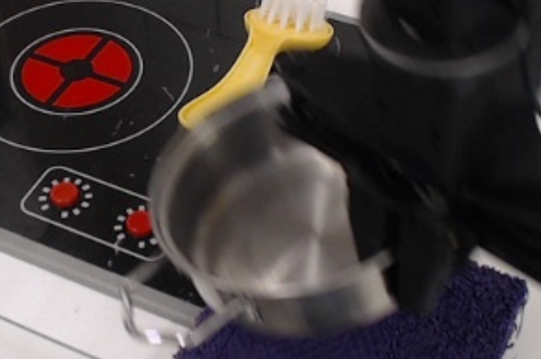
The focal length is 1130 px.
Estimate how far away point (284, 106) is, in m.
0.339
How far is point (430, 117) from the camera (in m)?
0.282
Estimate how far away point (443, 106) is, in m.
0.276
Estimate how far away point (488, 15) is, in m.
0.258
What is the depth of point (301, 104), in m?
0.337
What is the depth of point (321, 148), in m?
0.338
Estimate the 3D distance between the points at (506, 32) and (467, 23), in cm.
1.5
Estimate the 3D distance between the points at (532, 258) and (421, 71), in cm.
7.0
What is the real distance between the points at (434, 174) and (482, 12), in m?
0.055
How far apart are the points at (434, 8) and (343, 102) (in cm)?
6.4
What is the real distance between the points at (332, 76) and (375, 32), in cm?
5.5
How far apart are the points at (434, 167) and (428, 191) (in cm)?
2.2
